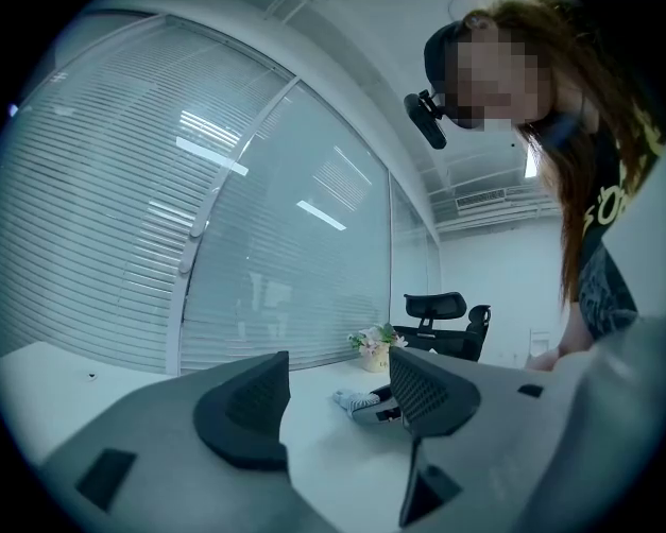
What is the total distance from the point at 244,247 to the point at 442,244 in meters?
3.500

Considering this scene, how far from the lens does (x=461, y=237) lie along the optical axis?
8.703 ft

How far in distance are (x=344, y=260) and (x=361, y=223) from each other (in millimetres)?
291

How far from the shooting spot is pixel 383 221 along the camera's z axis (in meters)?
1.137

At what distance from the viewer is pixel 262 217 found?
0.511m

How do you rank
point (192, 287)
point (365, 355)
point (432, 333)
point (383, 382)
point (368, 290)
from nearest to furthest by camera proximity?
point (192, 287) < point (383, 382) < point (365, 355) < point (432, 333) < point (368, 290)

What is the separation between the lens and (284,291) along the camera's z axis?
1.788ft

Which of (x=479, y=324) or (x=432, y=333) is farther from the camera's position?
(x=479, y=324)

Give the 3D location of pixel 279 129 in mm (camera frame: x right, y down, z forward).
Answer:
(-244, -623, 575)

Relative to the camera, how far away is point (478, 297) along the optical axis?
2.192 meters

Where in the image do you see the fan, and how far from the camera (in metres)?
(357, 398), 0.283 metres

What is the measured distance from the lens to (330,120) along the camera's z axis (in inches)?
33.42

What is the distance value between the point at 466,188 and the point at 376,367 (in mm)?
3472

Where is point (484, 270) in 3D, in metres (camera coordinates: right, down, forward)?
(2.746, 0.065, 2.231)

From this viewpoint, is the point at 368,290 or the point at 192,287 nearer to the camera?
the point at 192,287

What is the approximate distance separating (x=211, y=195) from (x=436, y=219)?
3.558 metres

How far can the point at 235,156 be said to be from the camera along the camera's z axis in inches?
17.23

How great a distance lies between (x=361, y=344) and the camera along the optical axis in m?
0.585
